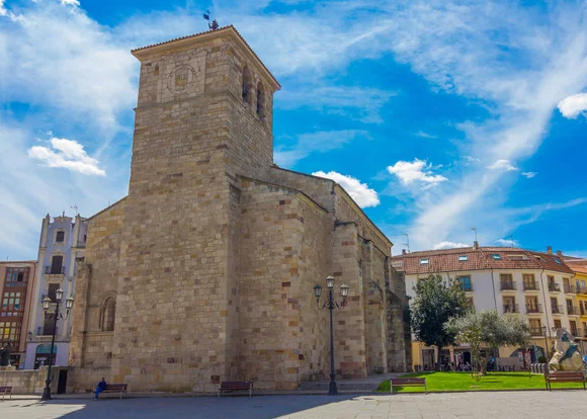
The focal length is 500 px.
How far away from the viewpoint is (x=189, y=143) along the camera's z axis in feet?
67.0

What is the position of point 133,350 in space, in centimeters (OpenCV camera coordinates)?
(-604, 532, 1880)

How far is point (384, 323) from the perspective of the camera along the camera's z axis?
2434 centimetres

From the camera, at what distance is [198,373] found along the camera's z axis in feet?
57.4

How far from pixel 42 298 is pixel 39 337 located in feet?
11.8

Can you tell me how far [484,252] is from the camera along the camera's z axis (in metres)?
46.9

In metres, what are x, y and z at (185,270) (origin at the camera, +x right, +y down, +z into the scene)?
(-4.06, 2.31, 18.82)

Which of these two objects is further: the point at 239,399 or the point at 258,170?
the point at 258,170

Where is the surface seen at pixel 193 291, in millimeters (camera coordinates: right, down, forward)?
(-3684, 3046, 18445)

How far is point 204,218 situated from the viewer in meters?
19.2

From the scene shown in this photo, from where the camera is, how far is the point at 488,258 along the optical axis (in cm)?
4585

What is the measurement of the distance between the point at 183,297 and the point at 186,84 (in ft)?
29.5

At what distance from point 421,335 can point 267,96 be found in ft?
67.4

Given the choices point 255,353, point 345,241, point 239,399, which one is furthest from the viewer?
point 345,241

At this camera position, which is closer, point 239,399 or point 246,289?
point 239,399

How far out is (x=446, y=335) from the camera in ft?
113

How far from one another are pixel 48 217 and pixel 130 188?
93.8 feet

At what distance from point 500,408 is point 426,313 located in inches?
969

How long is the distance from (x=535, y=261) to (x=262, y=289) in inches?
1386

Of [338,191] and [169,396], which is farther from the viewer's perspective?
[338,191]

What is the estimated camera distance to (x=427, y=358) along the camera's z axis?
148 feet

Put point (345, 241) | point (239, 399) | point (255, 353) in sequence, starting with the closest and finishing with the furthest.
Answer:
1. point (239, 399)
2. point (255, 353)
3. point (345, 241)

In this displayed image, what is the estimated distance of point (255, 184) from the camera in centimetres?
1993
